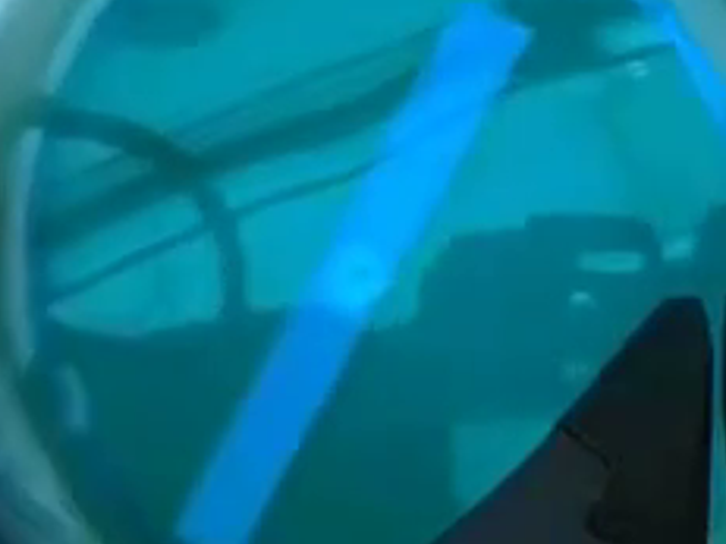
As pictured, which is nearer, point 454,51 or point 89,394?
point 454,51

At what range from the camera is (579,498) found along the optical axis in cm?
6.3

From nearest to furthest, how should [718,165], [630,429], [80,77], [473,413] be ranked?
[630,429], [718,165], [473,413], [80,77]

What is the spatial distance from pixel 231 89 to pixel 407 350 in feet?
0.16

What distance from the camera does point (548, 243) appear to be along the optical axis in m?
0.15

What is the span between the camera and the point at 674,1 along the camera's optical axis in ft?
0.44

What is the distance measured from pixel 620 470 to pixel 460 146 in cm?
9.1

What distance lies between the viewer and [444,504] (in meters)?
0.16

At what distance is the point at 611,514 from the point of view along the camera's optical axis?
0.06 meters

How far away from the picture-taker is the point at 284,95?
163mm

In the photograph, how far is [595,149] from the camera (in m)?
0.14

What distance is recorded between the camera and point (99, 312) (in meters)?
0.18

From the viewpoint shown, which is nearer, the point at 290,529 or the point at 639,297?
the point at 639,297

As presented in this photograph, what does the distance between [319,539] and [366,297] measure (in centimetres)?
3.8

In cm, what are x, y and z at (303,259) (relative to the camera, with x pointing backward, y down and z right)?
(-16.4, -0.2, -0.8)

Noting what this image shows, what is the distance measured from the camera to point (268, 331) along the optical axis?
16.8cm

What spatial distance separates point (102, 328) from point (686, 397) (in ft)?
0.41

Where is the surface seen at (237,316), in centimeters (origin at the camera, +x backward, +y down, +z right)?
(-17.1, 0.7, -1.9)

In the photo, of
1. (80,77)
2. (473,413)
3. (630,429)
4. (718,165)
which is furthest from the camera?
(80,77)

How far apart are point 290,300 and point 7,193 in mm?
54

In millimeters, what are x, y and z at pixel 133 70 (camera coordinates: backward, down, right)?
(-175, -33, -36)

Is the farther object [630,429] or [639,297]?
[639,297]

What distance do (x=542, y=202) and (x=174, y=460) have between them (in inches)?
2.91
